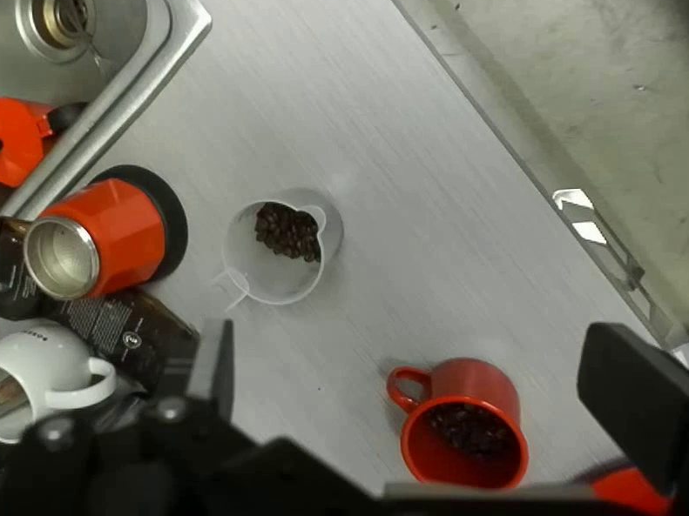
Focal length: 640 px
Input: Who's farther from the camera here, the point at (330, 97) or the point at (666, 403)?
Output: The point at (330, 97)
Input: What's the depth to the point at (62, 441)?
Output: Around 98 mm
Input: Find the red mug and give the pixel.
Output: (466, 377)
